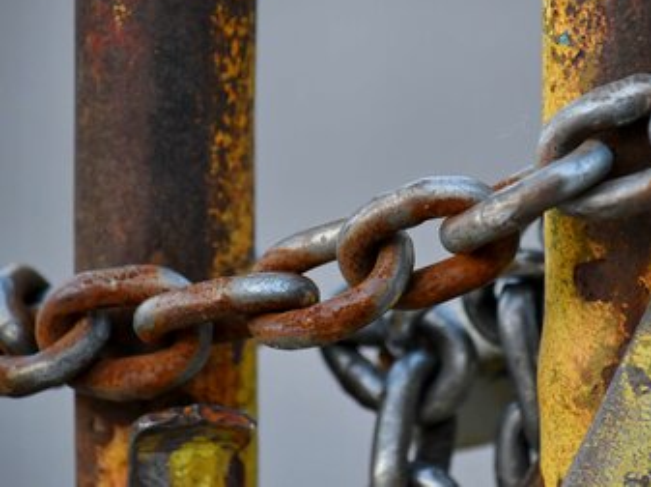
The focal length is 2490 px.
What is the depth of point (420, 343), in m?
0.785
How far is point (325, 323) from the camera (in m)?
0.609
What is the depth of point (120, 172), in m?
0.696
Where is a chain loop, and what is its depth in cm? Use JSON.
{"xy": [223, 302], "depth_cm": 62.5}
